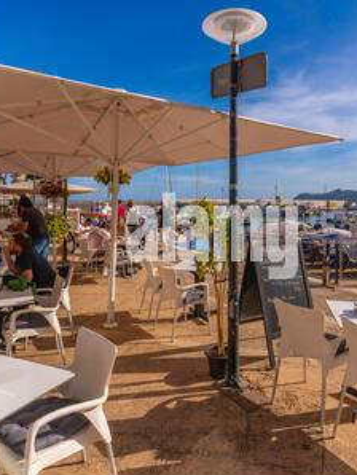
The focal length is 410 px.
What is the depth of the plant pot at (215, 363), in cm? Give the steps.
Opposite edges: (213, 345), (221, 380)
Real span ~ 33.8 cm
Span in the image = sqrt((221 - 213)**2 + (380 - 345)**2) = 36 px
Distance = focal length * real span / span in the image = 410 * 33.8 / 36 = 384.9 cm
